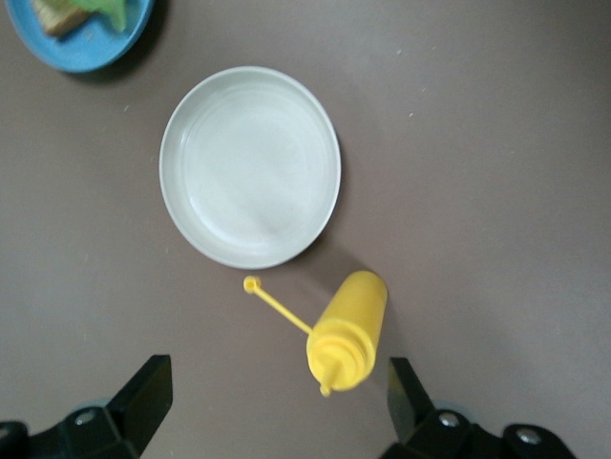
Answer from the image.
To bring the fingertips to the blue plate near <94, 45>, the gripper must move 9.0 inches to the left, 9.4 inches up and 11.1 inches forward.
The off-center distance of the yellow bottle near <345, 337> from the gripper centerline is 1.4 inches to the right.
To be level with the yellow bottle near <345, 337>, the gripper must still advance 2.9 inches.
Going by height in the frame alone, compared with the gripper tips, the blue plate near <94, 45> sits higher.
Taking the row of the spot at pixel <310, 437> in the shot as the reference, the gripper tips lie above it.
